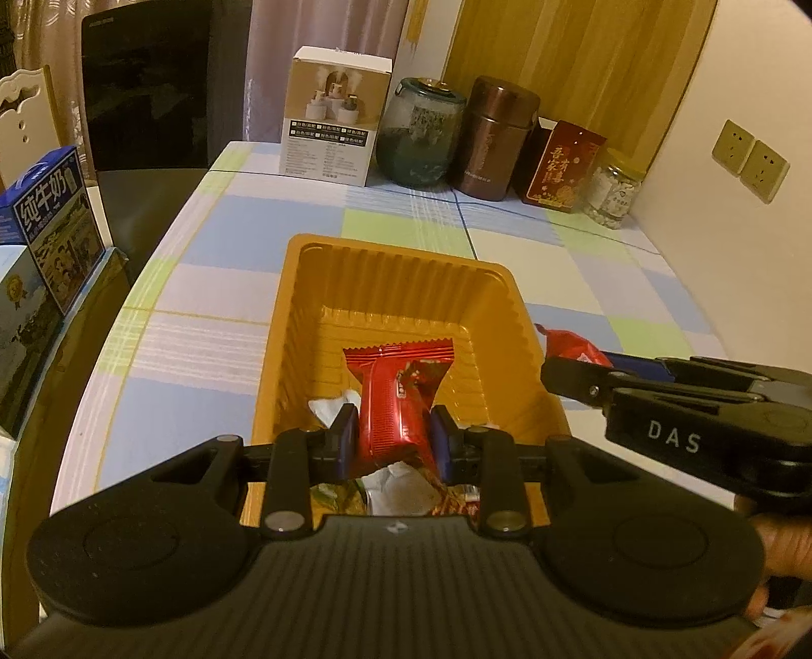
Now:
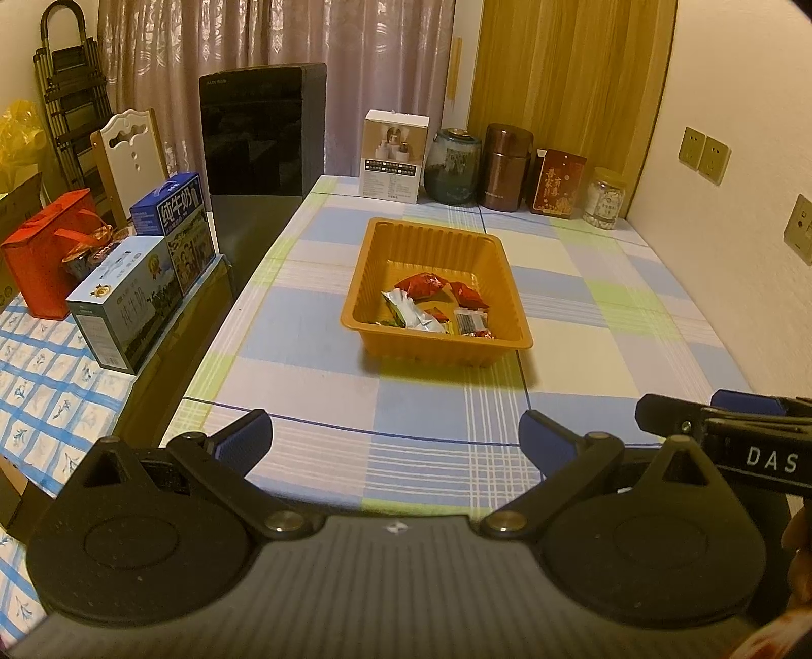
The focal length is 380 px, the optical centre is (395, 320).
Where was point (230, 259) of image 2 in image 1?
[126, 250]
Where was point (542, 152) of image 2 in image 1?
[547, 123]
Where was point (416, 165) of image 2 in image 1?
[369, 129]
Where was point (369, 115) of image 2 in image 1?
[301, 54]
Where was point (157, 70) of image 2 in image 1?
[66, 18]
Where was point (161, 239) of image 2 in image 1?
[23, 249]
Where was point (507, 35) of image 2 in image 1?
out of view
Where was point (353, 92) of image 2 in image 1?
[288, 32]
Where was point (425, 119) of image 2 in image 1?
[386, 63]
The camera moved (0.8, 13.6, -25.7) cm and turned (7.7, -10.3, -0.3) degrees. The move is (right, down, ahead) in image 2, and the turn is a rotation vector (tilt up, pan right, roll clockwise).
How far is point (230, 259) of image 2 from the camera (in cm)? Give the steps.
In image 1: (126, 250)
Lens distortion: too large to triangulate
Depth ≈ 118.6 cm
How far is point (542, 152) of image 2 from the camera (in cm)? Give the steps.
In image 1: (547, 123)
Lens distortion: too large to triangulate
Depth ≈ 79.7 cm
